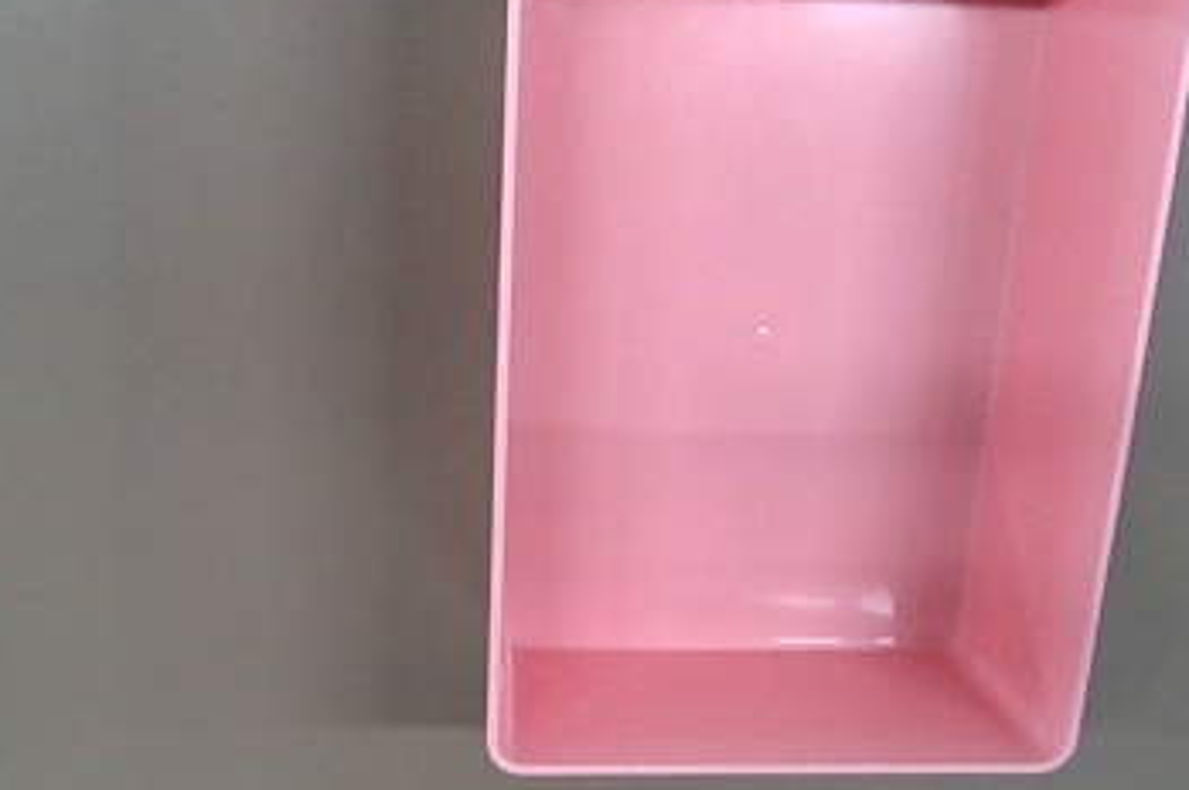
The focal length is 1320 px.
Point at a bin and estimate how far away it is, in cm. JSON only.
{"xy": [1119, 338], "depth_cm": 49.7}
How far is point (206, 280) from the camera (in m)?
0.566
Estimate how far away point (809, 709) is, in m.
0.573
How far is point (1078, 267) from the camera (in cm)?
52.6
